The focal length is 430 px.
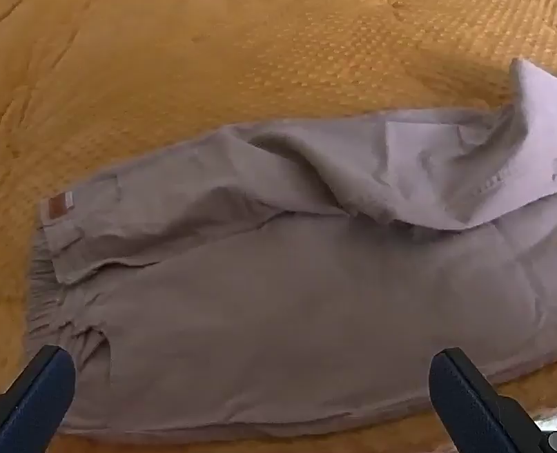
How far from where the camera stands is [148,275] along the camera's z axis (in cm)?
39.5

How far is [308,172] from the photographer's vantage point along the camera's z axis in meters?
0.461

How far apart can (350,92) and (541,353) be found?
410mm

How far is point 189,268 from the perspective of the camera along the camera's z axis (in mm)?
397

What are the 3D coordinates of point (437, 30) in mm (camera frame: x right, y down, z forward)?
(277, -334, 636)

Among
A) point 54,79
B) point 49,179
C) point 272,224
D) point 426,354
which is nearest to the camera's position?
point 426,354

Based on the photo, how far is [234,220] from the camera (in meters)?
0.430

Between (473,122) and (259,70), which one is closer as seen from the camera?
(473,122)

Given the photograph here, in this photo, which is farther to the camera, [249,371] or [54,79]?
[54,79]

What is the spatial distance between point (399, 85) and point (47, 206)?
49.8 cm

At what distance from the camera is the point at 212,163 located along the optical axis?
1.651 ft

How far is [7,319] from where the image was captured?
395 millimetres

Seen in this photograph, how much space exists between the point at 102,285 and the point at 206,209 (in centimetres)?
13.2

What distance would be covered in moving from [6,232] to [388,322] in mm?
489

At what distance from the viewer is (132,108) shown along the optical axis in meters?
0.626

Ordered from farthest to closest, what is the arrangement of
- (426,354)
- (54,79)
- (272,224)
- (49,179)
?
(54,79)
(49,179)
(272,224)
(426,354)

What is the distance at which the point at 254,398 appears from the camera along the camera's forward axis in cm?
31.1

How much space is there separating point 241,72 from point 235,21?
0.215 meters

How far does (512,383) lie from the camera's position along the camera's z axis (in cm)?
29.3

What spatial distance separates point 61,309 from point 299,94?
1.357ft

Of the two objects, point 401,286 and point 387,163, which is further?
point 387,163

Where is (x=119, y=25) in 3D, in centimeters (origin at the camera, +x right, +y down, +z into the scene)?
(-36.9, -47.6, 86.8)

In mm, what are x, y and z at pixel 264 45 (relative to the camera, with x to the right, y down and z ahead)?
(-21, -317, 694)
